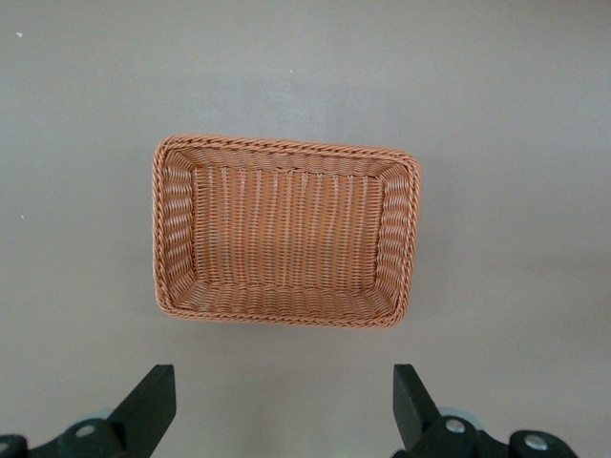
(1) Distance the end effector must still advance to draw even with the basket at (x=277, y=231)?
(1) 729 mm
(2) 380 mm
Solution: 2
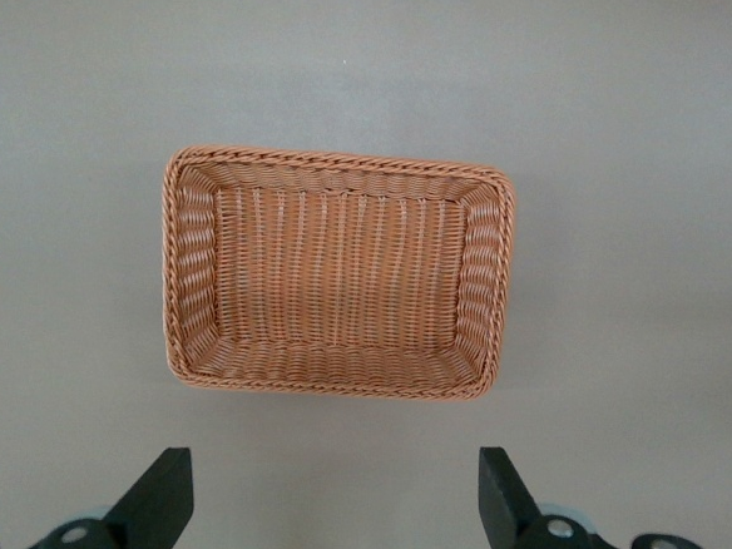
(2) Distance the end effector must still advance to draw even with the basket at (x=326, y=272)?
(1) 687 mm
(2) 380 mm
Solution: 2
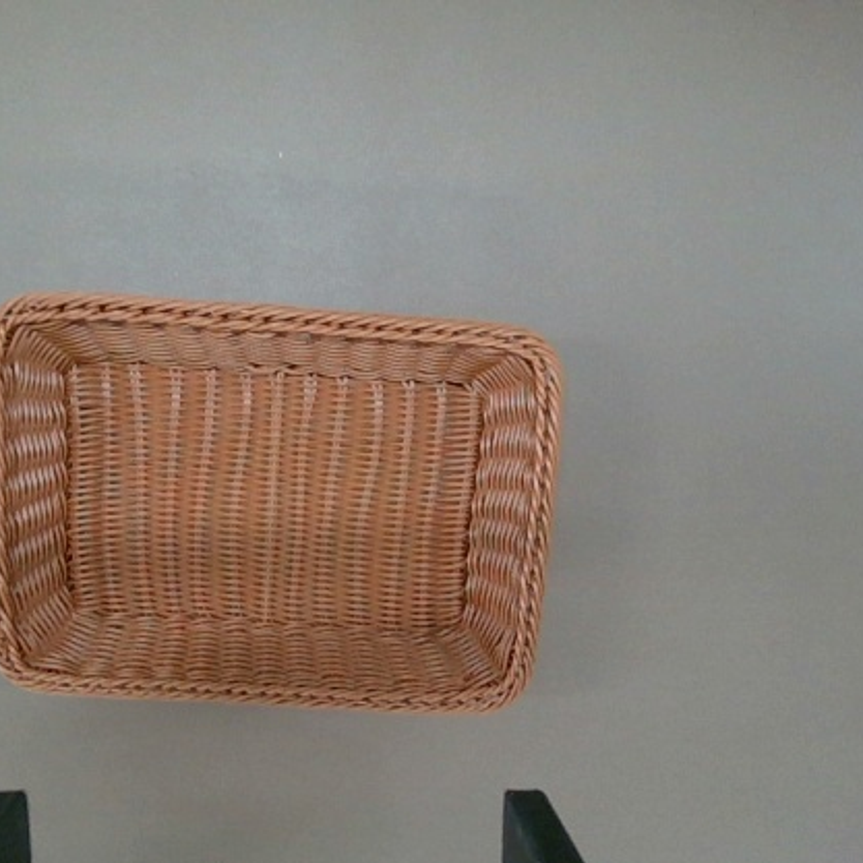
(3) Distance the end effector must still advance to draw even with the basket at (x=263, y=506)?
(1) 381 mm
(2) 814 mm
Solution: 1
